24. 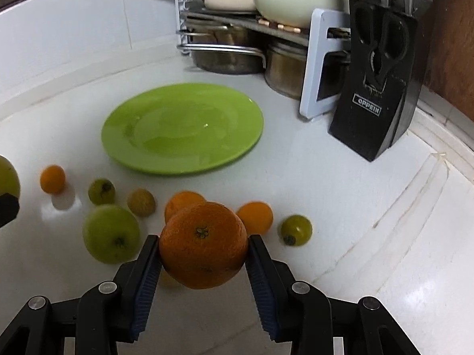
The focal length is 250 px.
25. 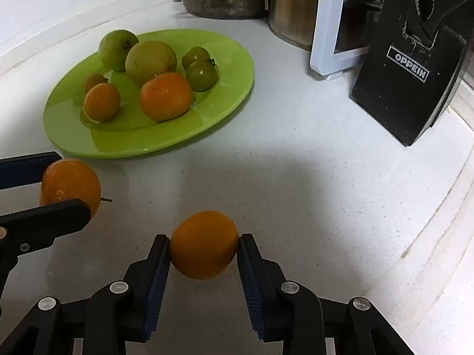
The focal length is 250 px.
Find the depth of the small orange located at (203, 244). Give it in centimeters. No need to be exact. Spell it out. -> eleven centimetres
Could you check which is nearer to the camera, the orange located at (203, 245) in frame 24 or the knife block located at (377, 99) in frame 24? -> the orange
